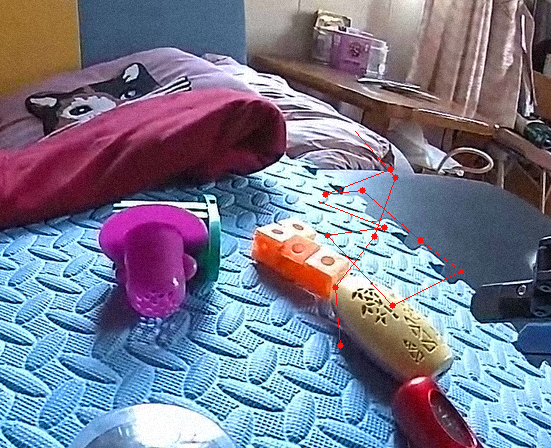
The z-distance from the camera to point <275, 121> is 393 millimeters.
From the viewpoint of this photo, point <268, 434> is 180 millimeters away.
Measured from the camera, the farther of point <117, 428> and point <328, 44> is point <328, 44>.
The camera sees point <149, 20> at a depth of 905 millimeters.
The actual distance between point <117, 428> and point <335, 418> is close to 126 millimeters.
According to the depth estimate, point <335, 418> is 197 millimeters from the camera.
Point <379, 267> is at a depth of 333 millimeters.
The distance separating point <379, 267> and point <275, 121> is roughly 145 millimeters.
